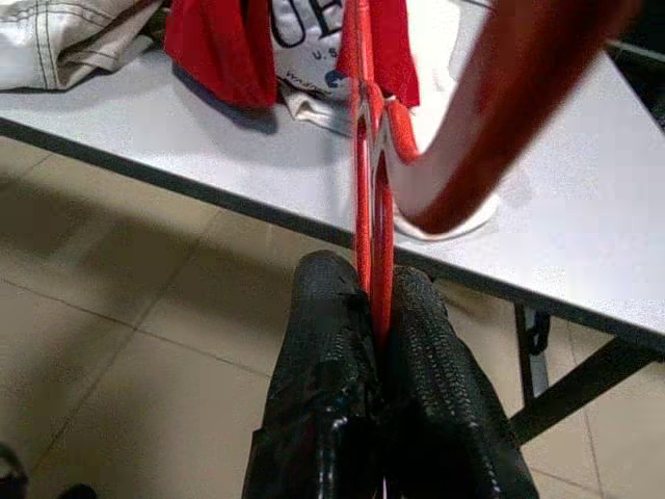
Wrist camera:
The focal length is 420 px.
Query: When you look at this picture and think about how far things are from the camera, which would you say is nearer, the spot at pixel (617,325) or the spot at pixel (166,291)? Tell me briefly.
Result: The closer one is the spot at pixel (617,325).
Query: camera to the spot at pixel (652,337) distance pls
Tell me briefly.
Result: The depth is 278 mm.
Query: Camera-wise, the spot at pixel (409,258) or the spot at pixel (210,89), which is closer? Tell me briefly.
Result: The spot at pixel (409,258), it seems.
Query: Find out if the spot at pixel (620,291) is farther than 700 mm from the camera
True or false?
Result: false
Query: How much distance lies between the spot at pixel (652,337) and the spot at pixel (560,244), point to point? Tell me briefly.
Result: That's roughly 83 mm.
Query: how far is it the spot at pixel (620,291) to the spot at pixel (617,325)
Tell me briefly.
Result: About 28 mm apart.
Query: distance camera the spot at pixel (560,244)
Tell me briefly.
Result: I'd say 312 mm.
